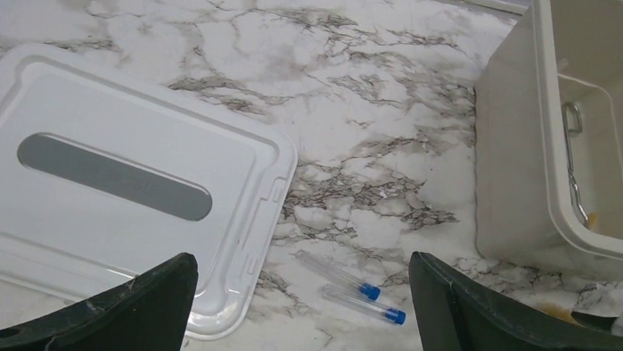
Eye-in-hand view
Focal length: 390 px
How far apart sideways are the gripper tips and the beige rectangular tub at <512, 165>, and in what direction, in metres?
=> Just about 0.192 metres right.
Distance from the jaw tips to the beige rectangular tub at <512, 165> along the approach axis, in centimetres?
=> Something like 19.1 centimetres.
